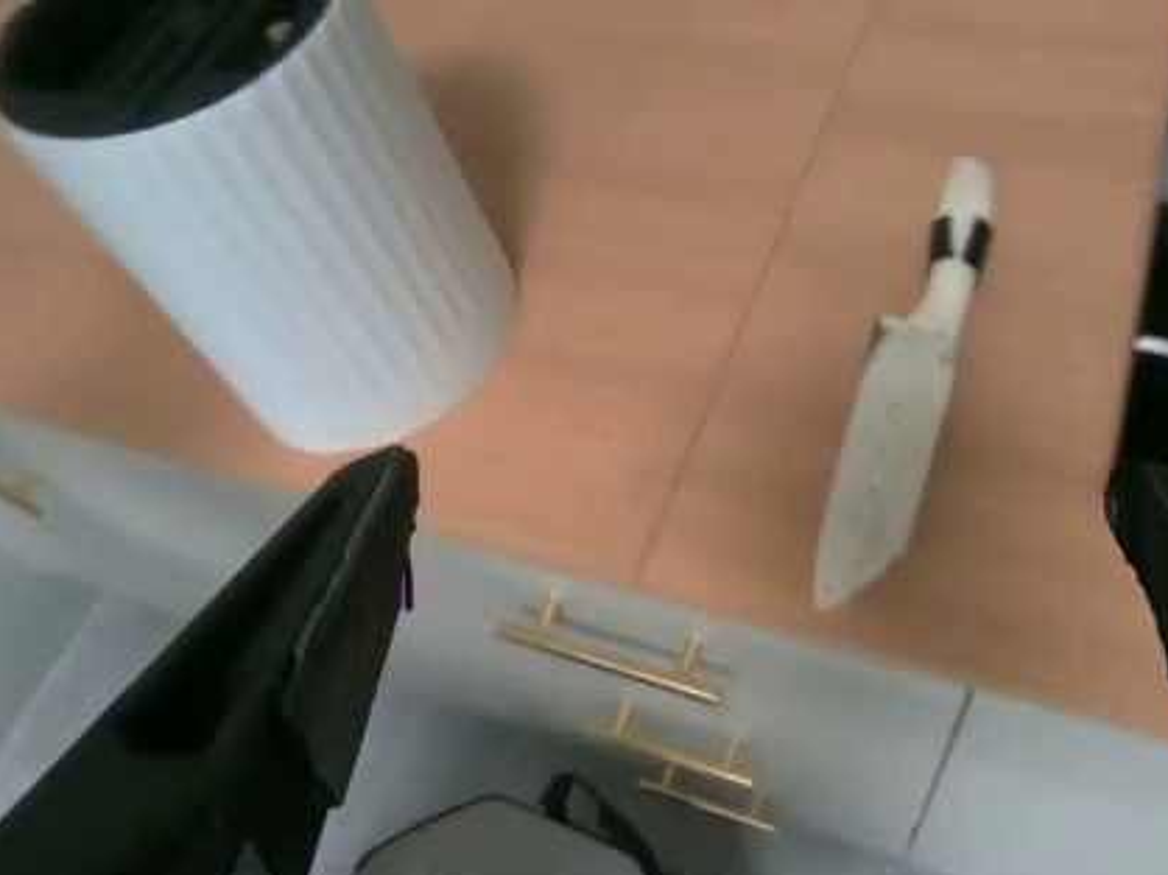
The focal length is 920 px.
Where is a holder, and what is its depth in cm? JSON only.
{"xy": [261, 225], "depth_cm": 33.2}
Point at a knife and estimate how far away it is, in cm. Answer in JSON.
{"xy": [901, 420], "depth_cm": 43.6}
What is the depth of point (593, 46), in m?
0.609
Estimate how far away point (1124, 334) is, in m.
0.452
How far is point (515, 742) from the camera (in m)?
1.252
